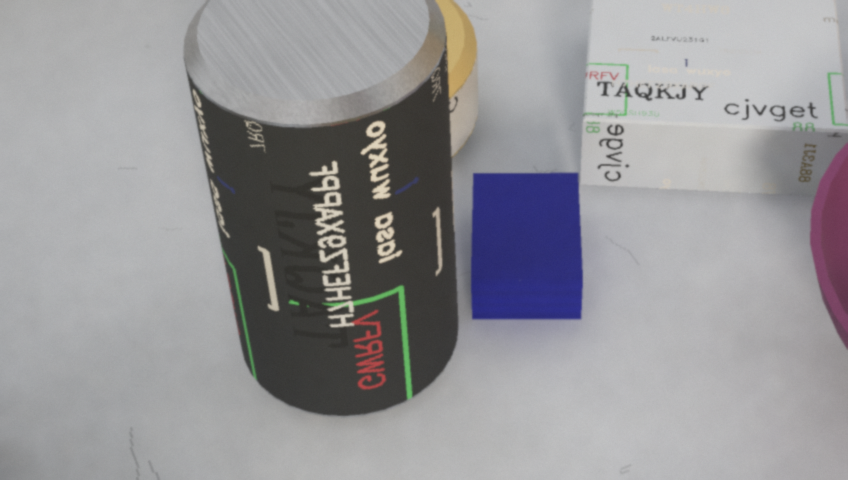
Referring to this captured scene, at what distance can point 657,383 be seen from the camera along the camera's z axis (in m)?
0.459

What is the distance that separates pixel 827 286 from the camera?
0.418m

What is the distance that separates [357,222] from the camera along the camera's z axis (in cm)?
39.4

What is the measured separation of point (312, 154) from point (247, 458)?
0.369ft

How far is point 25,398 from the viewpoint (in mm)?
466

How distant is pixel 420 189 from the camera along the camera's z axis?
15.73 inches

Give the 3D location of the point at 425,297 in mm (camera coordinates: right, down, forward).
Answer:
(0, 16, 429)

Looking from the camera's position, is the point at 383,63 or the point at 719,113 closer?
the point at 383,63

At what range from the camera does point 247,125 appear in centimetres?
37.3

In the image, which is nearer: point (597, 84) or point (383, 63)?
point (383, 63)

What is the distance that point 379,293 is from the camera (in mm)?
415

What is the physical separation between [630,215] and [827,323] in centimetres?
7.3

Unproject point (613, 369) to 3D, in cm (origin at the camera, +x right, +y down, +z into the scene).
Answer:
(5.6, 3.9, 46.4)

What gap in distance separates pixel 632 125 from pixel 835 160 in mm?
71

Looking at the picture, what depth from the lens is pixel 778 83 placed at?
504 mm

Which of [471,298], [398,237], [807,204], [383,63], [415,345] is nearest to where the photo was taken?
[383,63]

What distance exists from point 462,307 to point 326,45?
0.418 ft

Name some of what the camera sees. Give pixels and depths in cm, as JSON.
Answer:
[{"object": "can", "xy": [331, 193], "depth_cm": 38.5}]
